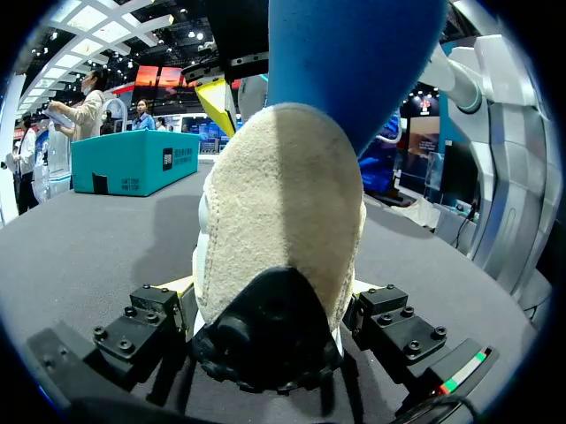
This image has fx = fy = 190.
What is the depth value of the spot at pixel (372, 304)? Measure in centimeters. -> About 6.6 cm
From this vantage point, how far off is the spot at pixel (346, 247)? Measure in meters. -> About 0.061 m
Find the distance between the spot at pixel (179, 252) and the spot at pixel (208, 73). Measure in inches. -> About 7.0 in
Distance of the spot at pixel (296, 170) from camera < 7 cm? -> Yes
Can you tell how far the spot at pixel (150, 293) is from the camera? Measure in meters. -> About 0.065 m
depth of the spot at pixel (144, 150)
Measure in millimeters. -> About 290 mm
